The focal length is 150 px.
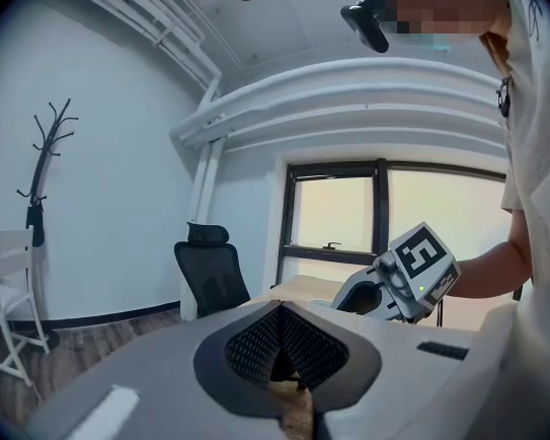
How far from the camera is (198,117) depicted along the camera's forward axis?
120.5 centimetres

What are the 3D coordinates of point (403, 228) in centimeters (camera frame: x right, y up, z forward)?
(113.0, -6.7, 110.4)

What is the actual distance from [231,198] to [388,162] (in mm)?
1572

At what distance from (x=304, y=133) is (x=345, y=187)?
0.642 m

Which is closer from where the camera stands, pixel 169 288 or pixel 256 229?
pixel 256 229

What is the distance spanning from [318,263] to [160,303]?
5.794 ft

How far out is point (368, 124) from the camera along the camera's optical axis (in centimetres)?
104.5

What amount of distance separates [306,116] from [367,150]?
593mm

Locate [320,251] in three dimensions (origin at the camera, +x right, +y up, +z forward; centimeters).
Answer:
(41.9, -29.4, 135.7)

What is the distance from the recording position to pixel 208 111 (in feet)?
3.716

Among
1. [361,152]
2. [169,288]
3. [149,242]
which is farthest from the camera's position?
[169,288]

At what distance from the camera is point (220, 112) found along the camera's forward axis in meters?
1.137

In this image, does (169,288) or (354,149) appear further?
(169,288)

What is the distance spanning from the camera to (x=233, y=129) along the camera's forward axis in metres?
1.332

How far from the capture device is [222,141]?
1536 mm

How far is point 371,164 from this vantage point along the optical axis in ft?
4.079

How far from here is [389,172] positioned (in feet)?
4.006

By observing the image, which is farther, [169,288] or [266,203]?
[169,288]

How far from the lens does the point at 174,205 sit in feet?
5.174

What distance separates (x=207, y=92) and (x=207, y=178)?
940 millimetres

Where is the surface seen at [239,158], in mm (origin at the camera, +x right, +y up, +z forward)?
(-389, 672, 1608)

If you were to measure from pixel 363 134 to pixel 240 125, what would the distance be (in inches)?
42.09

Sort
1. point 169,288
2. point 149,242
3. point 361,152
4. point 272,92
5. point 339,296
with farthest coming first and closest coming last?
point 169,288 → point 149,242 → point 361,152 → point 272,92 → point 339,296
